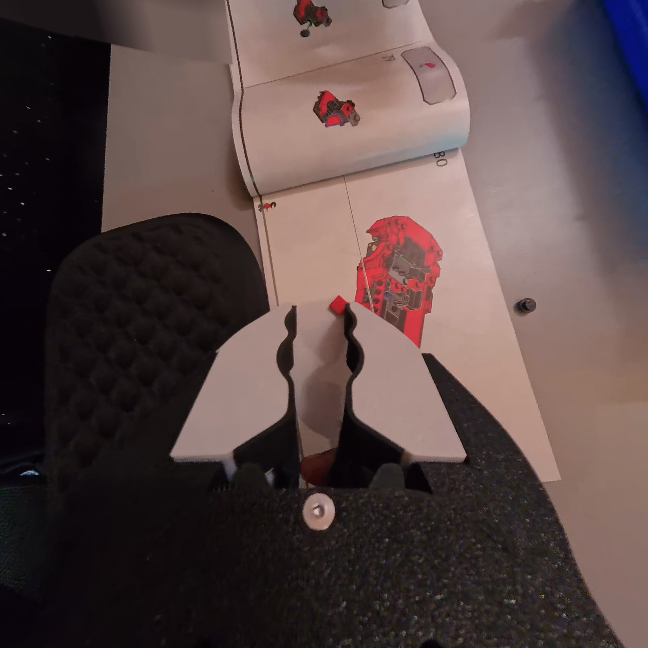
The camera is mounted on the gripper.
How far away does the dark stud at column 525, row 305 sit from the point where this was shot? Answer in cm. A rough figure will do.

14 centimeters

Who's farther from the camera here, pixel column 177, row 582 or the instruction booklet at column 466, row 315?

The instruction booklet at column 466, row 315

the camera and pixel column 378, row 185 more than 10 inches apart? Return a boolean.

False

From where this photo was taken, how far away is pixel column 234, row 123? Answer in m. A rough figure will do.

0.16 meters

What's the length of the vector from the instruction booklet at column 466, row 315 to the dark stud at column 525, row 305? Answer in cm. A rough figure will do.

3 centimeters

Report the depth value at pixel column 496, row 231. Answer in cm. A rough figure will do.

15 centimeters

